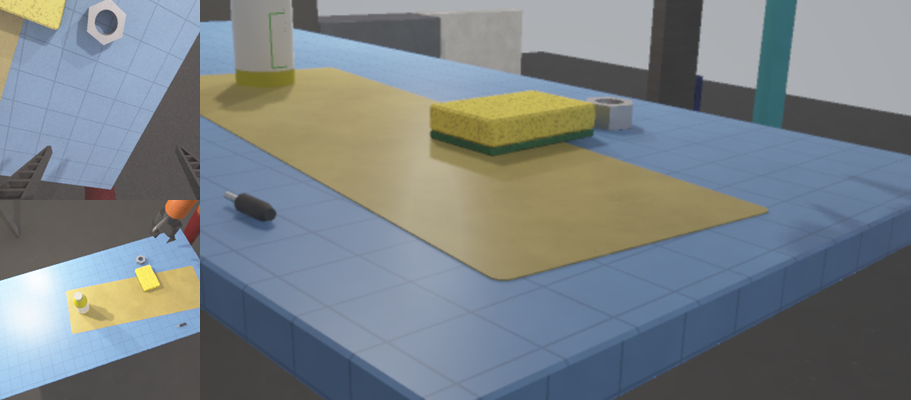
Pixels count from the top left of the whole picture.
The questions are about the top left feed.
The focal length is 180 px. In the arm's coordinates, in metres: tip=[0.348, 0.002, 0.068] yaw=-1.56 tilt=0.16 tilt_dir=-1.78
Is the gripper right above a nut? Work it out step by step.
Nut: at (117, 21)
Spot straight below the gripper: (96, 81)
Offset right in the picture ≈ 0.024 m
Offset up in the picture ≈ 0.071 m
Picture right, in the arm's axes = (cos(yaw), sin(yaw)) = (cos(-1.56), sin(-1.56)) = (0.011, -1.000)
Picture up, in the arm's axes = (-sin(yaw), cos(yaw)) = (1.000, 0.011)
Move = offset right × picture right + offset up × picture up = 0.024 × (0.011, -1.000) + 0.071 × (1.000, 0.011) = (0.071, -0.023) m
Goal = tip + move = (0.348, 0.002) + (0.071, -0.023) = (0.419, -0.021) m
Length of the move = √(0.071² + (-0.023)²) = 0.075 m
Lined up (within 0.02 m)? 0.075 ≥ 0.02, so no
